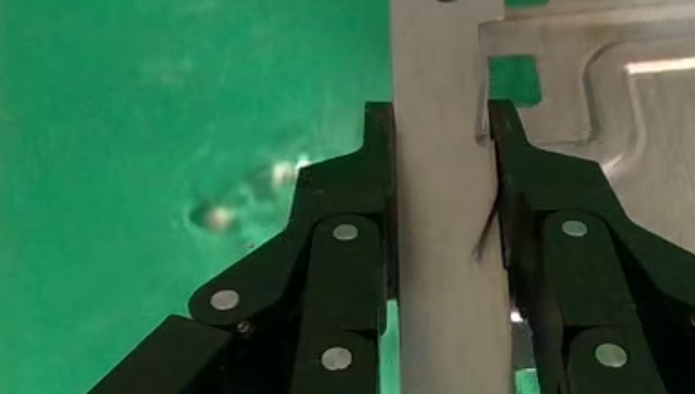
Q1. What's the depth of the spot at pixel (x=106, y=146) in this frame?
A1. 25.5 centimetres

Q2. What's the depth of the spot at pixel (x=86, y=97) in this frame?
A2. 26.0 centimetres

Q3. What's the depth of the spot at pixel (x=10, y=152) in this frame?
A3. 26.5 centimetres

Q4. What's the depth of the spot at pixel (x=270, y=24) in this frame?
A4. 24.5 centimetres

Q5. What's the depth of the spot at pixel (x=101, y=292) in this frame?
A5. 24.9 centimetres

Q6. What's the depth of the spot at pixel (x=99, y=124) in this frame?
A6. 25.7 centimetres

